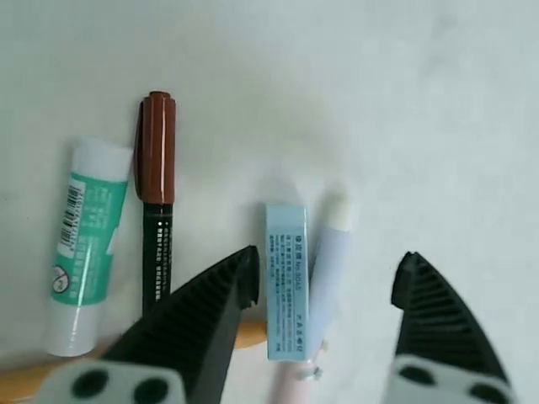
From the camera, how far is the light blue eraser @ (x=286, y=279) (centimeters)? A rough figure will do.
15 centimeters
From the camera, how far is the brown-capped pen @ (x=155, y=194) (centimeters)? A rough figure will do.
14 centimeters
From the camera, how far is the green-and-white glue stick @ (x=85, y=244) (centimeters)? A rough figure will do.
14 centimeters
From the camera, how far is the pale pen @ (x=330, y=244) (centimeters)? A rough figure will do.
17 centimeters
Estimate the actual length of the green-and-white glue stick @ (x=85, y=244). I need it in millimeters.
84 millimeters
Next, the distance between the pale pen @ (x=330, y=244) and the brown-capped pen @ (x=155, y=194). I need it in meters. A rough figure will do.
0.08 meters
